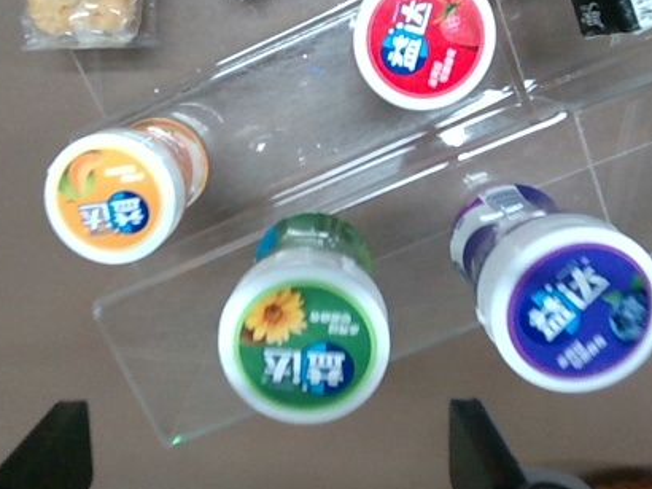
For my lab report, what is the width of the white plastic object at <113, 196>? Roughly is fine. 5 centimetres
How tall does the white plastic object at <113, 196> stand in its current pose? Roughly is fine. 17 centimetres
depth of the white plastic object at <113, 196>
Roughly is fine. 25 centimetres
